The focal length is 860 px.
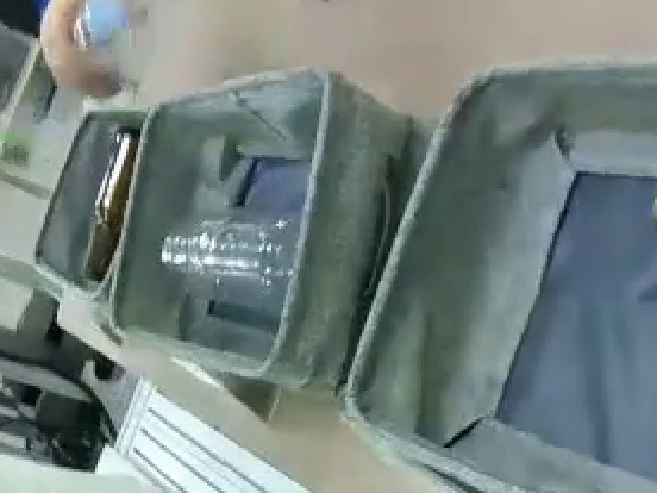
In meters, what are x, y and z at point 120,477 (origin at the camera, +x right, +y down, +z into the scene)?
(-0.275, 0.304, 1.083)

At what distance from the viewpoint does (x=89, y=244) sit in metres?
1.120

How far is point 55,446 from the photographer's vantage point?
259.0 cm

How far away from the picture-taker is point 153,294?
0.815 meters

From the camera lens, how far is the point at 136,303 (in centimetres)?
79.7

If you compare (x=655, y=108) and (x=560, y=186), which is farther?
(x=560, y=186)

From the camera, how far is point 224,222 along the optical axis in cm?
80.6

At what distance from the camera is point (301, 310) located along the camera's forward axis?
566 mm

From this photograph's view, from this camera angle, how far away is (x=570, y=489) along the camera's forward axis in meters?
0.434

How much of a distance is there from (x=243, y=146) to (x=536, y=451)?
46.4 cm

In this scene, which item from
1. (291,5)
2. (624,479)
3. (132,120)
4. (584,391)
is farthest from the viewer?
(132,120)

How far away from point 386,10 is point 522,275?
1.119ft

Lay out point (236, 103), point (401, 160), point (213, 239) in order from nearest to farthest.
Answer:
point (401, 160) < point (236, 103) < point (213, 239)

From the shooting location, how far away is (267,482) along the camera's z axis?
88.6 cm

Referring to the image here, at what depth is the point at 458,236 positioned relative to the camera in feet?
1.711

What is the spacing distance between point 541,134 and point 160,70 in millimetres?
764

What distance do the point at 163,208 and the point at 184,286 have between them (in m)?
0.081

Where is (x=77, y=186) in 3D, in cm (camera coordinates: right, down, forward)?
(-33.1, -8.5, 110.7)

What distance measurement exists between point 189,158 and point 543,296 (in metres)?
0.434

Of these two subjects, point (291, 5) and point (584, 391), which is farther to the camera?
point (291, 5)

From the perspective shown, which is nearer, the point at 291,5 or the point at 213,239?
the point at 213,239

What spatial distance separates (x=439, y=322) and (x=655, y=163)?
0.531 ft

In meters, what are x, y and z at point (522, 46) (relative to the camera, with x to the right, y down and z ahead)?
(0.142, -0.148, 0.607)
